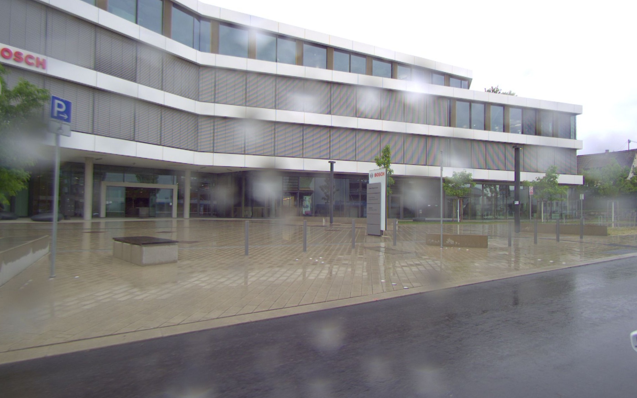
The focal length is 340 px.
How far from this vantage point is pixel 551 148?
136 feet

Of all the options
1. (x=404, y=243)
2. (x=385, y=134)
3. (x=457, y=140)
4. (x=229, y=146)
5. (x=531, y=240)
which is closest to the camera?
(x=404, y=243)

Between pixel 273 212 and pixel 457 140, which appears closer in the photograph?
pixel 273 212

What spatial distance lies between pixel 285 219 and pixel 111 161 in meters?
15.9

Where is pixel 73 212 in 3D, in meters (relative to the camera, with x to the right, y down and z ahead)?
(-20.59, 1.07, 28.40)

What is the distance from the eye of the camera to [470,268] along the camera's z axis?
754cm

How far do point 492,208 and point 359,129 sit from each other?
1869 centimetres

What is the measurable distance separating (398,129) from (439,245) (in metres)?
25.1

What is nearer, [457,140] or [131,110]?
[131,110]

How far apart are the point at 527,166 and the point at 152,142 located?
1585 inches

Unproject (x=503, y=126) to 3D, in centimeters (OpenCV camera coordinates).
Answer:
(2155, -812, 3942)

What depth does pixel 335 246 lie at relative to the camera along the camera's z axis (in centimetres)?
1075

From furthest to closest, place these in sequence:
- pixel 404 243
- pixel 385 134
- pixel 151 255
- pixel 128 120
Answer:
pixel 385 134 > pixel 128 120 > pixel 404 243 > pixel 151 255

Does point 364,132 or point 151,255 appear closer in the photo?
point 151,255

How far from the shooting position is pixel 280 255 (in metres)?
8.98

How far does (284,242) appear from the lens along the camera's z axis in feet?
38.2

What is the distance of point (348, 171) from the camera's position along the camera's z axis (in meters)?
34.5

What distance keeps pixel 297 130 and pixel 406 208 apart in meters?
49.8

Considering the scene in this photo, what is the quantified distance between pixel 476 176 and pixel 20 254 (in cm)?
3883

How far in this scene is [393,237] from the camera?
12.0 metres

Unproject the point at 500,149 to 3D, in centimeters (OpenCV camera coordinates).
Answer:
(2092, -546, 3884)

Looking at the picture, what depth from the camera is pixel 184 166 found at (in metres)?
31.8

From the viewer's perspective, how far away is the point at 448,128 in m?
36.5
